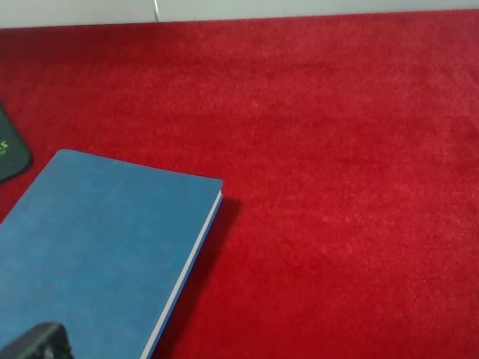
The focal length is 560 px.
Input: Where is the notebook at column 93, row 252 left-right relative to the gripper fingers, and how far?
Output: left 12.5 centimetres
Input: How much more forward travel do the fingers need to be level with the notebook at column 93, row 252?
Output: 28.4 centimetres
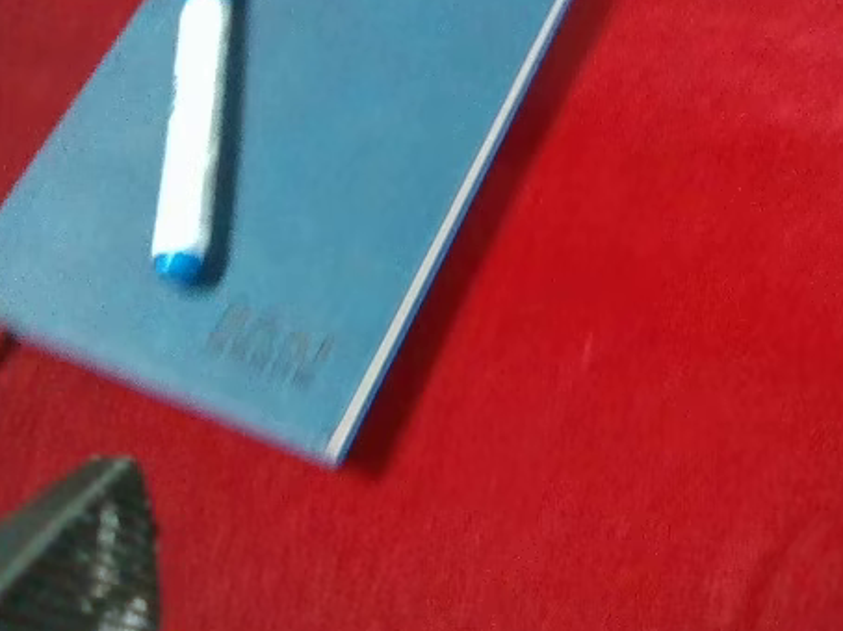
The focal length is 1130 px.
Input: Where is the pen left-right relative to the gripper fingers, and how far?
Output: left 12.0 centimetres
Input: How much more forward travel do the fingers need to be level with the pen?
Output: 31.9 centimetres
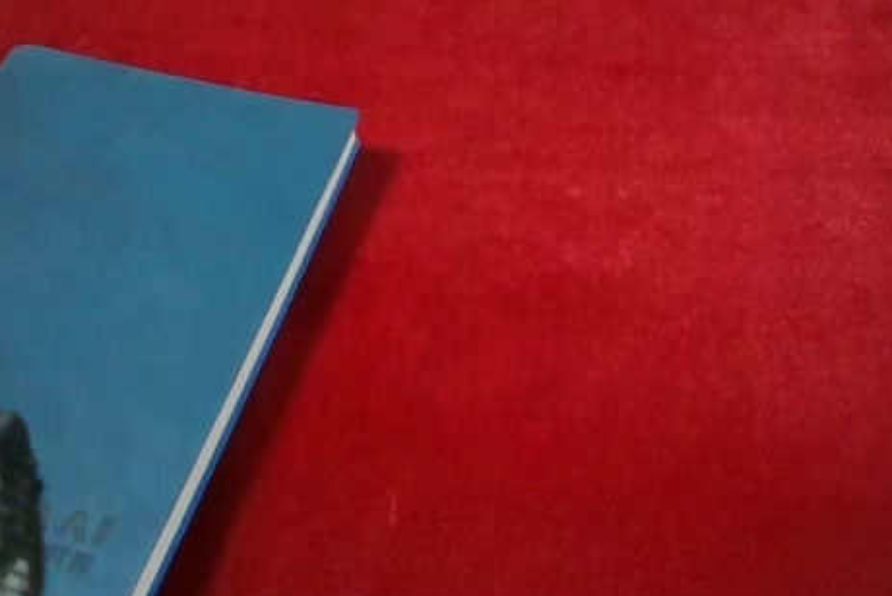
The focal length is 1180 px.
Input: Where is the notebook at column 84, row 270 left-right relative to the gripper fingers, and how far?
Output: left 12.4 centimetres
Input: How much more forward travel do the fingers need to be level with the notebook at column 84, row 270?
Output: 28.1 centimetres
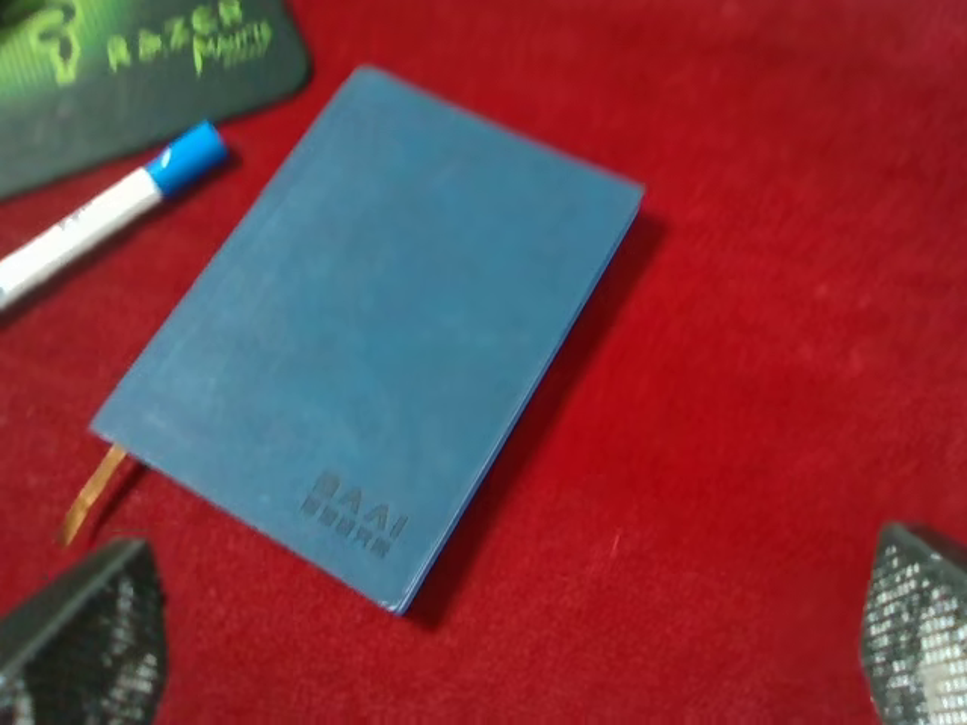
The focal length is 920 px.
Input: Where is the notebook at column 334, row 388 left-right relative to the gripper fingers, and how far?
Output: left 5.9 centimetres
Input: How much more forward travel do the fingers need to be level with the notebook at column 334, row 388?
Output: 25.6 centimetres
